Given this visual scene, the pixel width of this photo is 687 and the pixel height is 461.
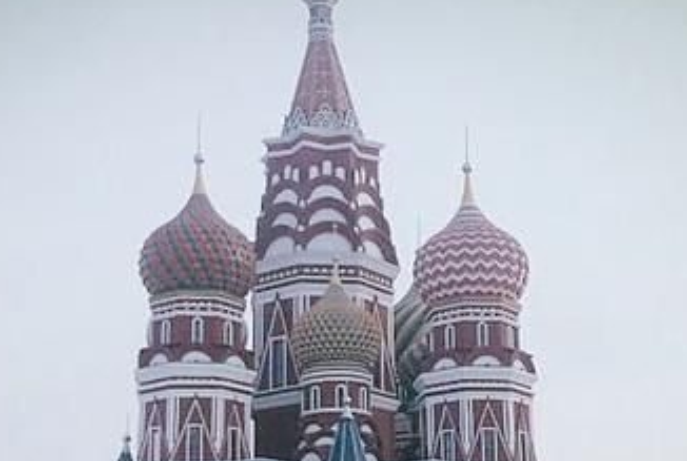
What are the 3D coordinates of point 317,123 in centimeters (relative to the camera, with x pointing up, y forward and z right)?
(381, 4851, -94)

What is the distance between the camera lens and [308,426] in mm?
42359

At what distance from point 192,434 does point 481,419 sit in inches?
364

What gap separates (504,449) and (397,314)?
1061 cm

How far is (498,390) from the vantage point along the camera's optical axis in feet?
143

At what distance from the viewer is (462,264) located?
45084 millimetres

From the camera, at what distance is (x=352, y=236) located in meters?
46.8

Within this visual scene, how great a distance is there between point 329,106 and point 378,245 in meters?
5.41

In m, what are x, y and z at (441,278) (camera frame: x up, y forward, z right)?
(-1.62, 45.28, 3.26)

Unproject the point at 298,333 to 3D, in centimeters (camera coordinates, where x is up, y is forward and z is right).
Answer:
(-329, 4324, -144)

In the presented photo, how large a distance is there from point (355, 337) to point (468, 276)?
15.8 ft

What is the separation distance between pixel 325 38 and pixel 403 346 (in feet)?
38.6

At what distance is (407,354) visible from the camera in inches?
1946

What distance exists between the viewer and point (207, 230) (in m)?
43.6

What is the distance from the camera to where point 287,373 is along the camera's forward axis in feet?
149

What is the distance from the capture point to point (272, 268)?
46930 mm

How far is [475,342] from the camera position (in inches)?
1757

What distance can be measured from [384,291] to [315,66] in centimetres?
891
